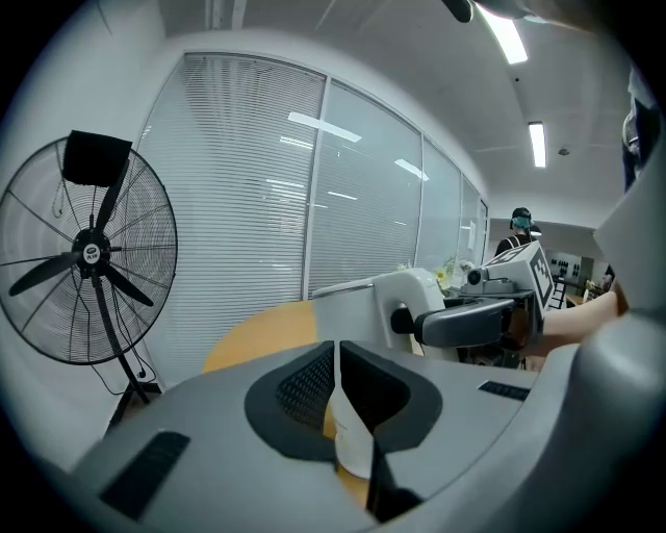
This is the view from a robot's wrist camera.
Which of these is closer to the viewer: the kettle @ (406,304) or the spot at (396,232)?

The kettle @ (406,304).

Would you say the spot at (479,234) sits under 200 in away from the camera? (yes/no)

Yes.

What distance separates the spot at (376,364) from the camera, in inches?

2.6 in.

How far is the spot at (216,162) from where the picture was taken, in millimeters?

600 mm.

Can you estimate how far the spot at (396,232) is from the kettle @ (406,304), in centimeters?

123.1 cm.

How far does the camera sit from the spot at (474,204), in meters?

2.060 m.

